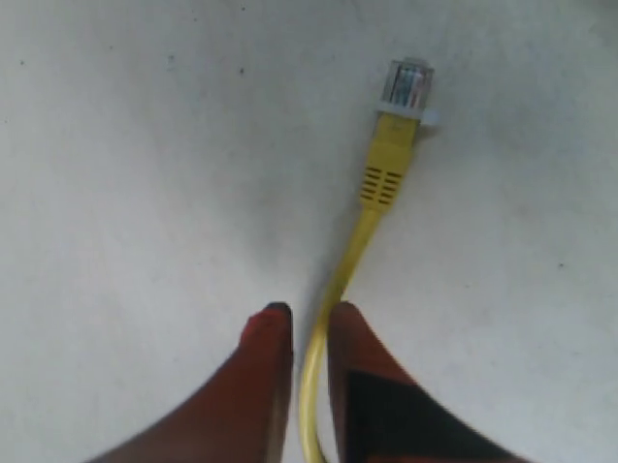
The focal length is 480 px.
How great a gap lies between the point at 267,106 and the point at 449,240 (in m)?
0.067

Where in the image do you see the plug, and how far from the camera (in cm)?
(408, 85), 12.5 cm

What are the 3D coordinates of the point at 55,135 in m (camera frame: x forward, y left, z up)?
(0.161, 0.085, 0.033)

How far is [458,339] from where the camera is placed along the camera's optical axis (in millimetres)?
137

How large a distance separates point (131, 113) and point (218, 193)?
0.130ft

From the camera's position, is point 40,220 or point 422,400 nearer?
point 422,400

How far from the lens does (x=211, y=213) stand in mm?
150

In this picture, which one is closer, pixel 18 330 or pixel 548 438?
pixel 548 438

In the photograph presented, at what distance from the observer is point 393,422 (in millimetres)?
70

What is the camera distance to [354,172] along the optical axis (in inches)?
5.46

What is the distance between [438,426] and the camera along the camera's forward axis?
7.0 centimetres

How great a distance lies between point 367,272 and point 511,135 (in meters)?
0.055

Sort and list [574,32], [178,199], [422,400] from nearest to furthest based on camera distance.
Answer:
[422,400] < [574,32] < [178,199]

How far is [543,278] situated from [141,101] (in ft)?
0.430

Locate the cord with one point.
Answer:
(314, 367)

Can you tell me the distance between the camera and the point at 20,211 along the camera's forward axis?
16.6cm

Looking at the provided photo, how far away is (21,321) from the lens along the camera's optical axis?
0.169 metres

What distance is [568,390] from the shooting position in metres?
0.131

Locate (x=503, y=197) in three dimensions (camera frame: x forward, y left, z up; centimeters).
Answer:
(13.1, -5.3, 0.9)
